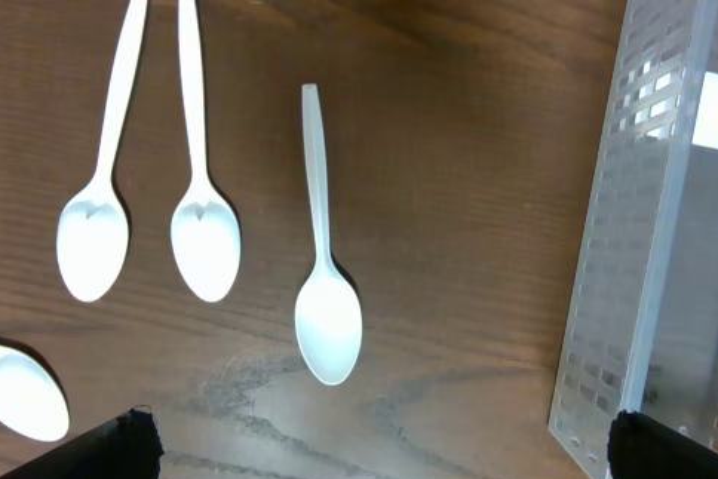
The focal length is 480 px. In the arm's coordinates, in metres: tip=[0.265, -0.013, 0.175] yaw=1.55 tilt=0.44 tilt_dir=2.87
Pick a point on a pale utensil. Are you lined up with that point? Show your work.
Pale utensil: at (327, 301)
Going straight down, the gripper lands at: (340, 314)
Gap right in the image ≈ -0.007 m
Gap up in the image ≈ 0.008 m
Image right, in the arm's axes = (cos(yaw), sin(yaw)) = (cos(1.55), sin(1.55)) = (0.021, 1.000)
Image up, in the arm's axes = (-sin(yaw), cos(yaw)) = (-1.000, 0.021)
Move = gap right · image right + gap up · image up = -0.007 · (0.021, 1.000) + 0.008 · (-1.000, 0.021) = (-0.008, -0.007) m
Goal = tip + move = (0.265, -0.013) + (-0.008, -0.007) = (0.257, -0.020) m
Distance to move = √((-0.008)² + (-0.007)²) = 0.011 m
Lined up (within 0.02 m)? 0.011 < 0.02, so yes
